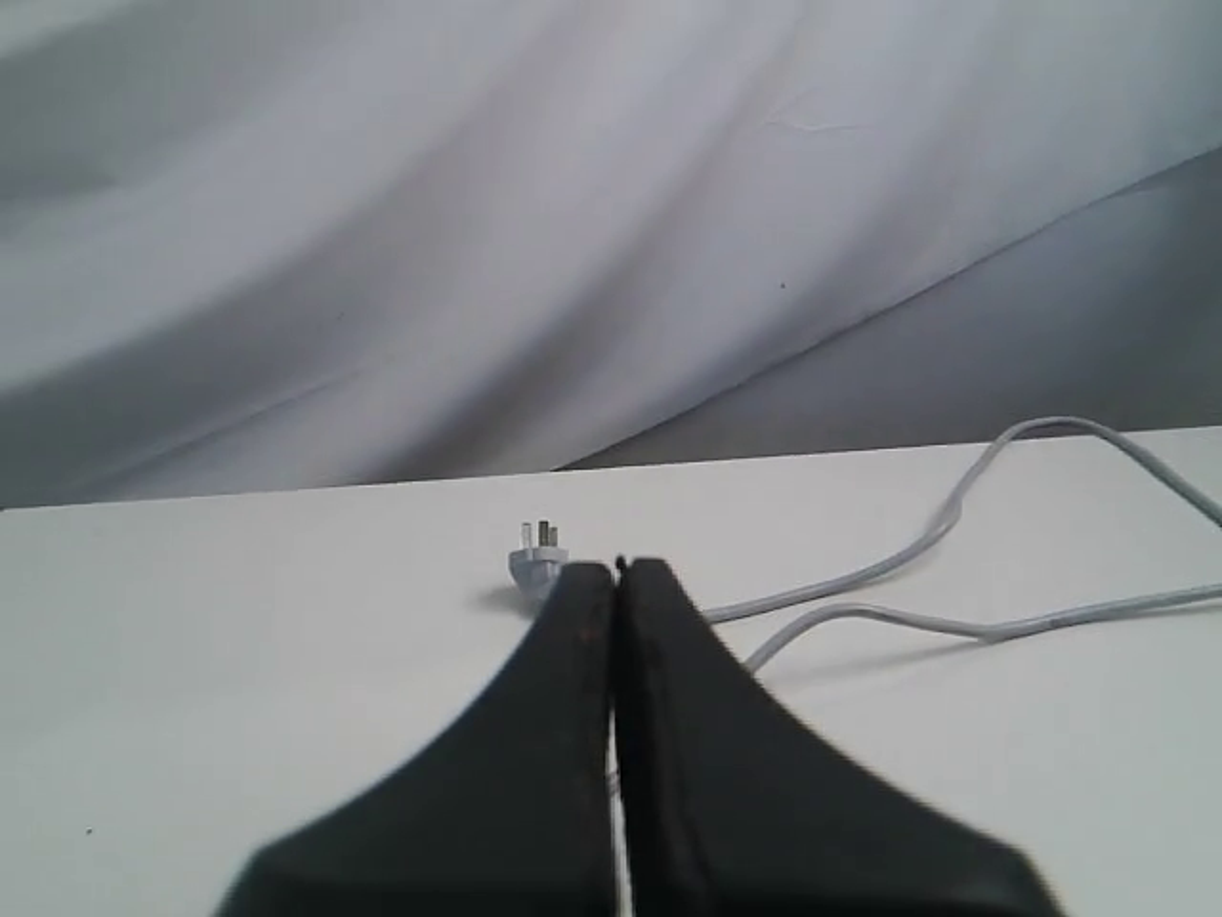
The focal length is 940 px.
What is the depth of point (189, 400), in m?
0.887
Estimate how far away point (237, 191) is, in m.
0.839
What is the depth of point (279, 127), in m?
0.830
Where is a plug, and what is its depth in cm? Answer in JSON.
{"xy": [537, 560], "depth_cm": 53.2}
